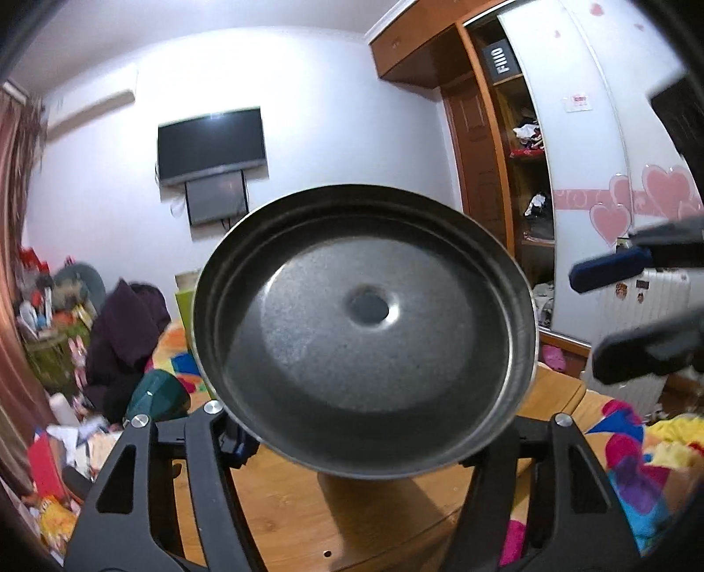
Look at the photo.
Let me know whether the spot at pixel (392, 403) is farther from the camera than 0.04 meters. Yes
